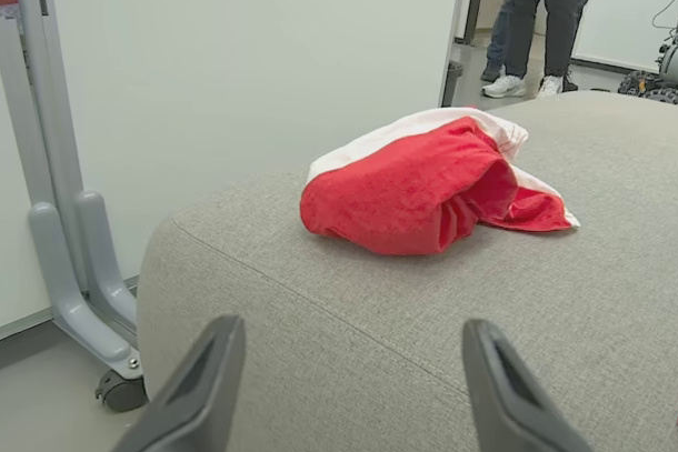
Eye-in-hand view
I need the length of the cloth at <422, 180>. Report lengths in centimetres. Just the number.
16.2
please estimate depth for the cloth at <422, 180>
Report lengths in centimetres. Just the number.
37.6
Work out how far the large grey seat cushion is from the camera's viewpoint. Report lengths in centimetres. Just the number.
38.7
